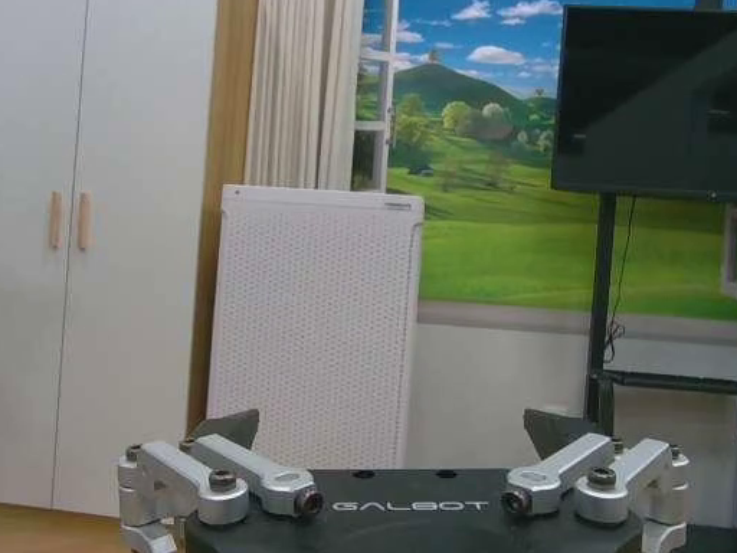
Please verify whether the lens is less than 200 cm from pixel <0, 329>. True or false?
True

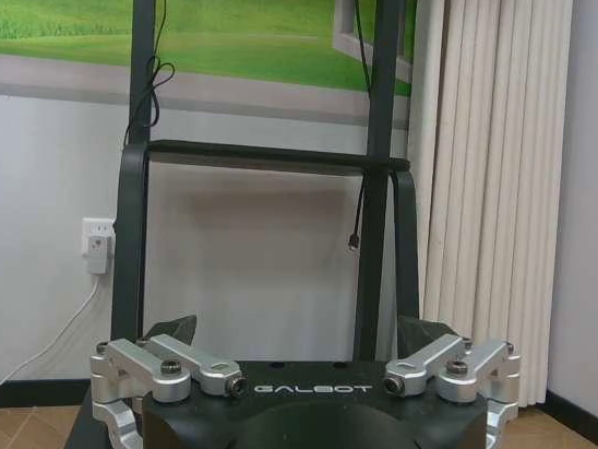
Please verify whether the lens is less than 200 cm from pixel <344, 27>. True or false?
True

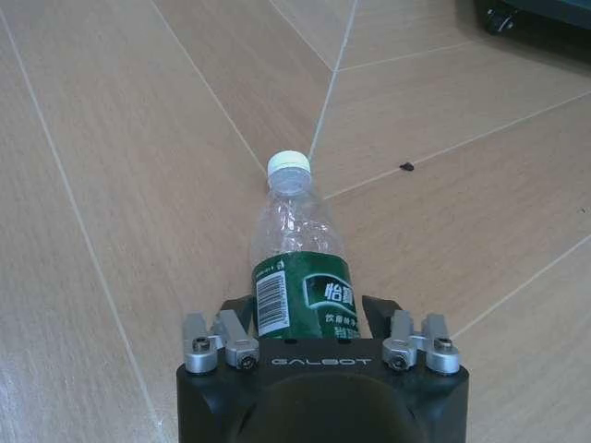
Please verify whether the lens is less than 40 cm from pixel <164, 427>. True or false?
True

